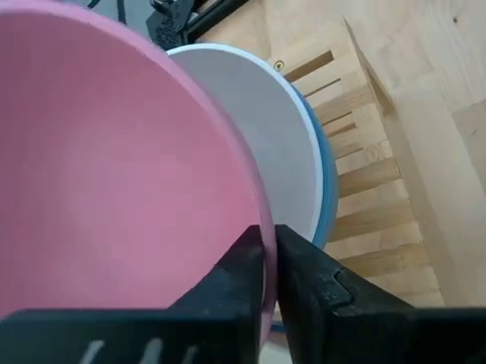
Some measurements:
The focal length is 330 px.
| in-plane offset from the gripper axis to the pink bowl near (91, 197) (cm; positive means right and up) | [-7.6, 0.2] |
| the pink bowl distance from viewpoint (cm) | 14.2 |
